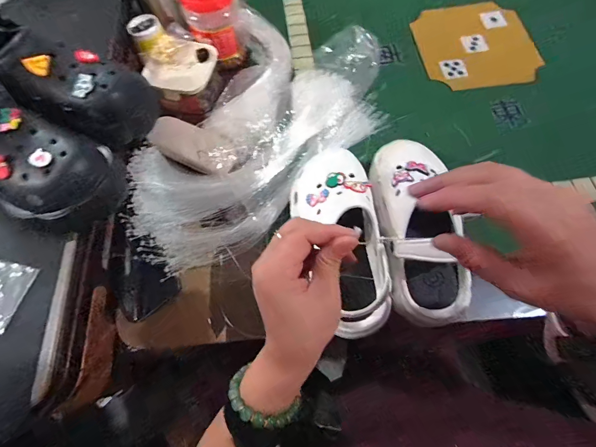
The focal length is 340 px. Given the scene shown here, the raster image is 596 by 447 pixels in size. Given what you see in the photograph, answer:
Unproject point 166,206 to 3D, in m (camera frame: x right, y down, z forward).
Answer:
(-0.197, -0.025, 0.505)

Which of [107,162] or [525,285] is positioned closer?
[525,285]

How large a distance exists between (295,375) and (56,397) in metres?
0.279

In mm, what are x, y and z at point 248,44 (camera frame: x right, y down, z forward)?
(-93, -342, 641)

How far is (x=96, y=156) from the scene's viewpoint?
0.376 meters

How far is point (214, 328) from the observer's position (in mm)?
463

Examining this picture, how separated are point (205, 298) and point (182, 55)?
40.3 cm

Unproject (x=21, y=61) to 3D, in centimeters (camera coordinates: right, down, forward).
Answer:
(-30.8, -18.1, 37.5)

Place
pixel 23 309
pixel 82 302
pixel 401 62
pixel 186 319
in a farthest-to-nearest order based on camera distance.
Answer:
pixel 401 62 → pixel 186 319 → pixel 82 302 → pixel 23 309

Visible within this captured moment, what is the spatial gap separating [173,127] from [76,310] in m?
0.306

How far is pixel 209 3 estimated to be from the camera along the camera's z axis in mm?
555

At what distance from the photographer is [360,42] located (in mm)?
634

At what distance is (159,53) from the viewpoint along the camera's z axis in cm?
55.3

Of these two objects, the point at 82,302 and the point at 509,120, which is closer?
the point at 82,302

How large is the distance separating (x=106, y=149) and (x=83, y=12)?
342mm

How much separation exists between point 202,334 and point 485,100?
612mm

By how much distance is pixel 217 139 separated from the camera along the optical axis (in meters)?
0.538

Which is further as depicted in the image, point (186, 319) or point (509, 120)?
point (509, 120)

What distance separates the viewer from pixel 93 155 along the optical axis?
1.226ft

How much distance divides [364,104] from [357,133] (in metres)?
0.058

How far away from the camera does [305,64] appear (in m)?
0.651

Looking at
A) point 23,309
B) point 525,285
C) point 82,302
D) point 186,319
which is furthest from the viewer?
point 186,319

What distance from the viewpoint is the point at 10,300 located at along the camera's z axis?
0.363 meters
